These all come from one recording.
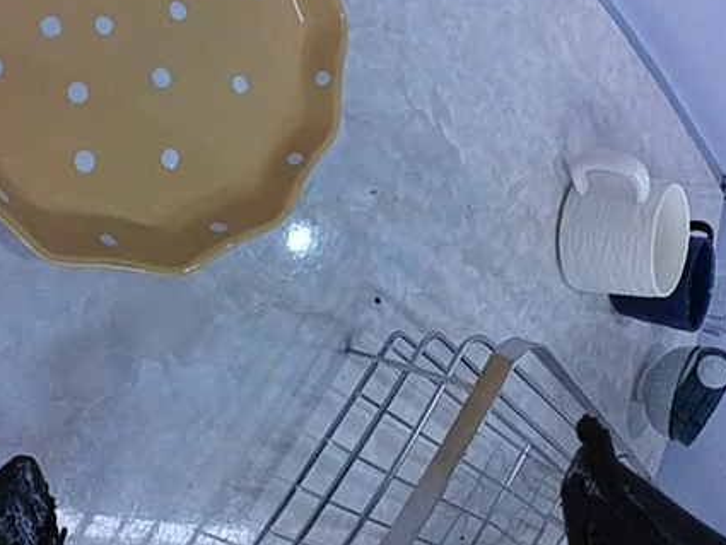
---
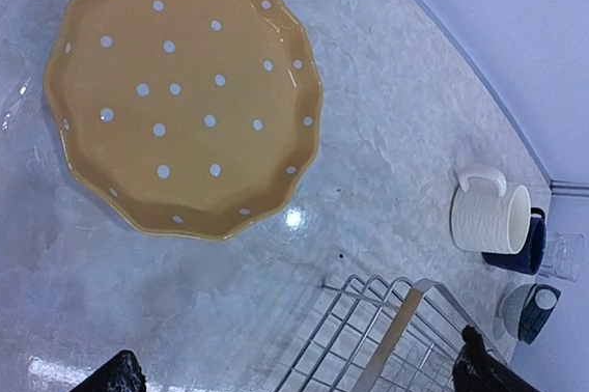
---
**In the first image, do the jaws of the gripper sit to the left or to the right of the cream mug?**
left

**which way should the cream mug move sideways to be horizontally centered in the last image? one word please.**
left

